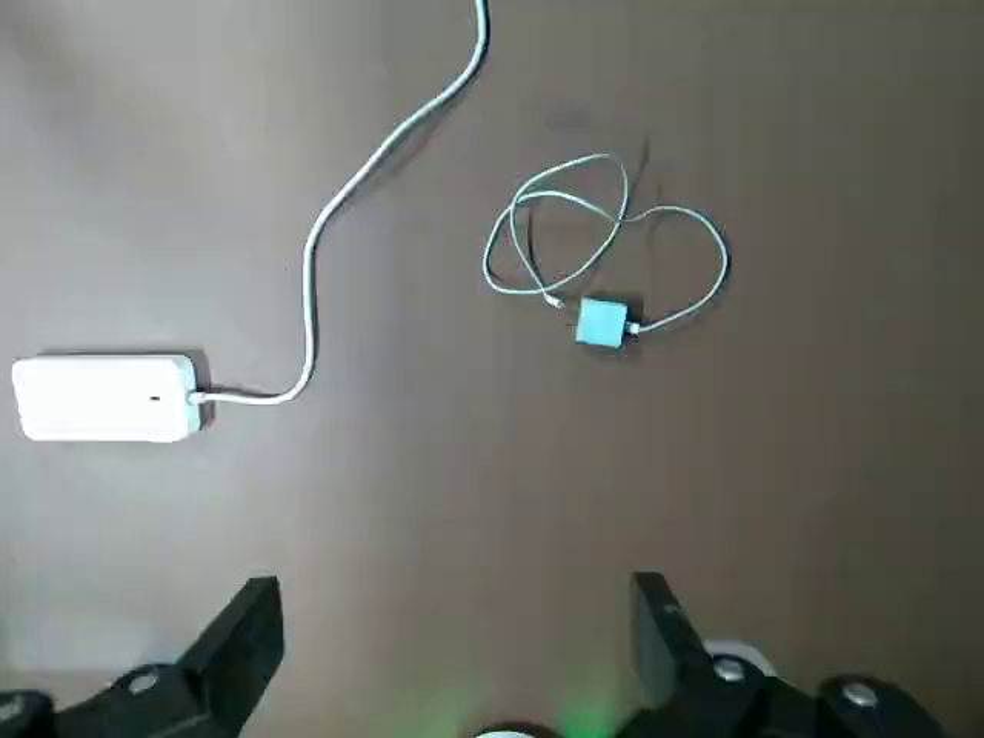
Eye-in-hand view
To grab the phone charger at (605, 323), do I steer left or right? Use a full sentence.
The phone charger at (605, 323) is positioned to the gripper's right.
To center the gripper's aim on the phone charger at (605, 323), which vertical direction in the camera picture? Use a full sentence.
In my own camera frame, to point at the phone charger at (605, 323) I have to go up.
From the fingertips, how far forward (along the gripper axis) is the phone charger at (605, 323)? Use a full sentence.
Along the tool axis, the phone charger at (605, 323) sits beyond the tool tip by 42.5 cm.
